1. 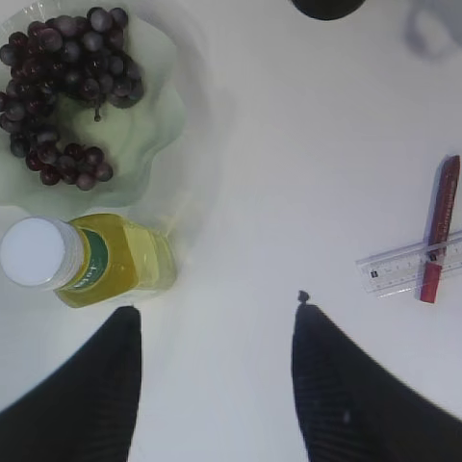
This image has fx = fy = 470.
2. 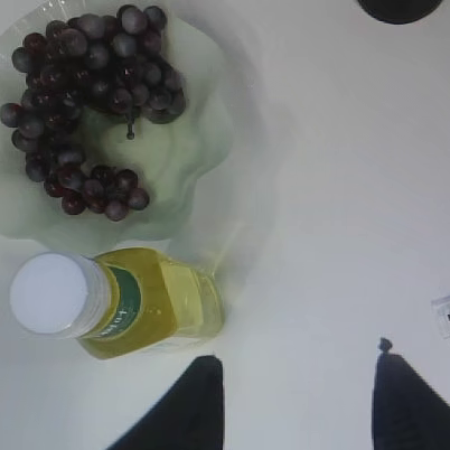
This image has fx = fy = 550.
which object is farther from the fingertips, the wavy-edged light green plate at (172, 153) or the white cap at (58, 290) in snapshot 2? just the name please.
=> wavy-edged light green plate
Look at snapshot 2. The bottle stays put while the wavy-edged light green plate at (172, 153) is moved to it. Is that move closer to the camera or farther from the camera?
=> closer
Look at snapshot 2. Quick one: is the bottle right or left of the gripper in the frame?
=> left
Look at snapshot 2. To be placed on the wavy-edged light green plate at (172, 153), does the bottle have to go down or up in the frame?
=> up
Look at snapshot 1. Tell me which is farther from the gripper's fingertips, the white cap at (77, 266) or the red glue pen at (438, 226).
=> red glue pen
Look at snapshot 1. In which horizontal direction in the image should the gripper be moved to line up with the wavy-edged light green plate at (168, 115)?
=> left
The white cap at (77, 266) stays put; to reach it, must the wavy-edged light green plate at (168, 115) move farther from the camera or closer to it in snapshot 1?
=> closer
